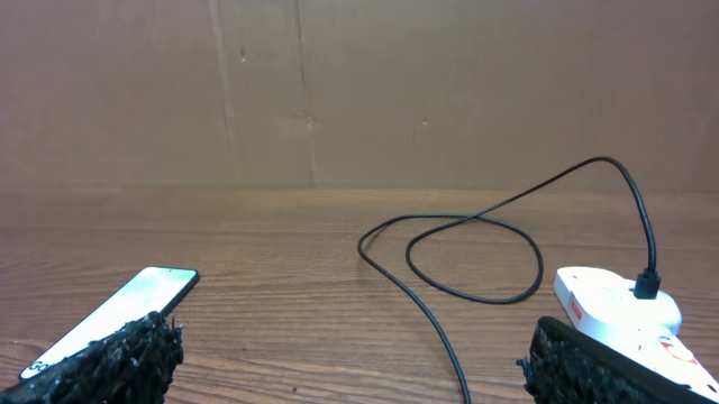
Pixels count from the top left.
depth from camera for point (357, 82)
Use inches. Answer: I'd estimate 22.8 inches.
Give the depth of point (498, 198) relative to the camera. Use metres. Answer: Roughly 0.581 metres.
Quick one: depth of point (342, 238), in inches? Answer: I'd estimate 19.4 inches.
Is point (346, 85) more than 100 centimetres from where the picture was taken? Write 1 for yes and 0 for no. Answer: 0
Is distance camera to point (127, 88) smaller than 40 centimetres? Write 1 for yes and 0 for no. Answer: 0
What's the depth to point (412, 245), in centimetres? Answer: 47.0 centimetres, roughly.
